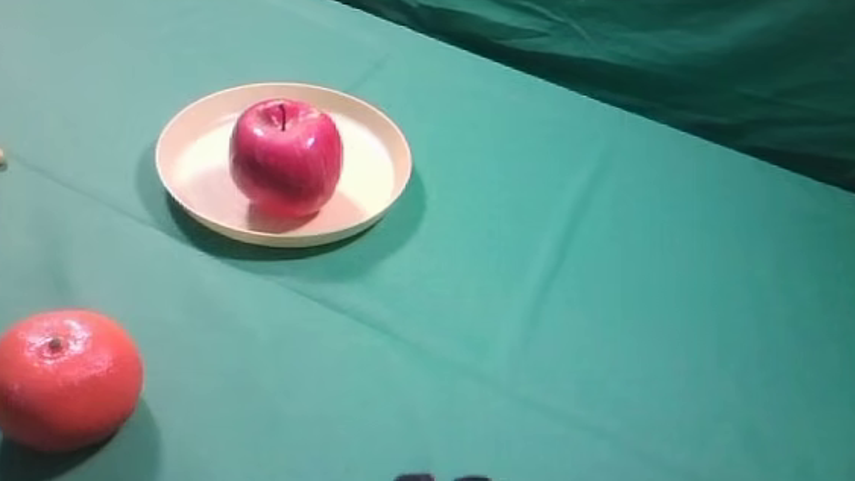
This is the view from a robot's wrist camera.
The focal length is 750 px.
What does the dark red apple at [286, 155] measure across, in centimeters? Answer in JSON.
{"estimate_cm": 7.5}
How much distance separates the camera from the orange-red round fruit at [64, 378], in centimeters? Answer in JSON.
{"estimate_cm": 36.9}
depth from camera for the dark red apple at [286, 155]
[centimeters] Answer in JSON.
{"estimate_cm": 48.4}
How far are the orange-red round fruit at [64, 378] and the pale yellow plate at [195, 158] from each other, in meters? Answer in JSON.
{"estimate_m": 0.244}
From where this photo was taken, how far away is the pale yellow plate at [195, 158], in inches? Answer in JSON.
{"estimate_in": 22.1}
